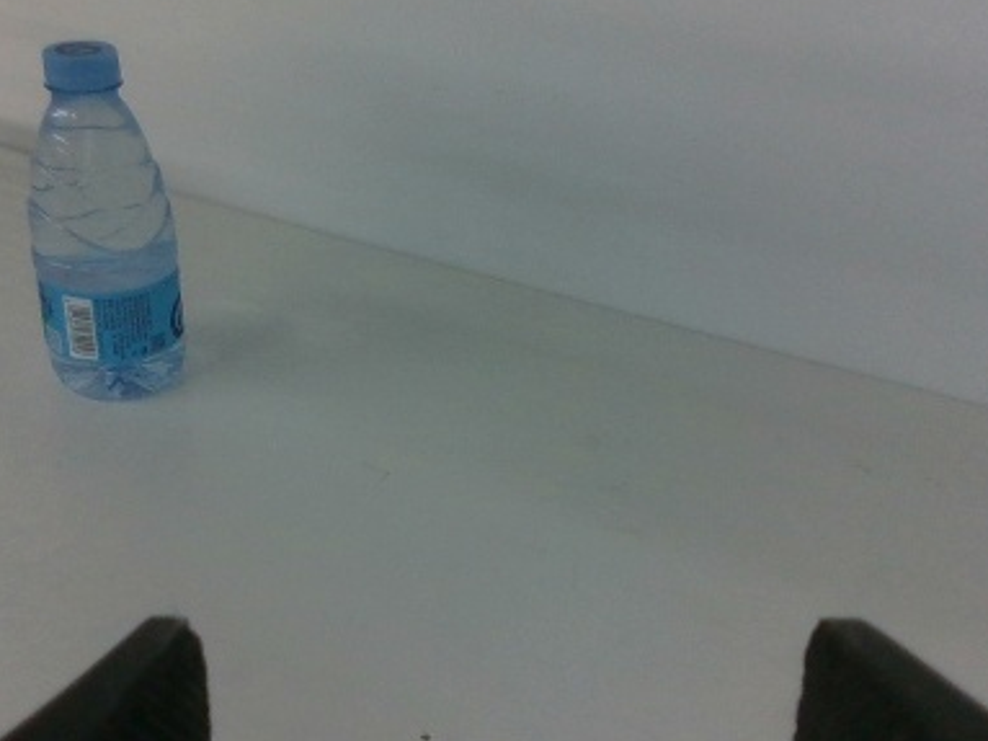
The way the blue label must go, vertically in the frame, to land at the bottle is up.
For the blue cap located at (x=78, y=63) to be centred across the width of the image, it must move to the right.
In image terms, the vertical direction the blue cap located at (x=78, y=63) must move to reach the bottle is down.
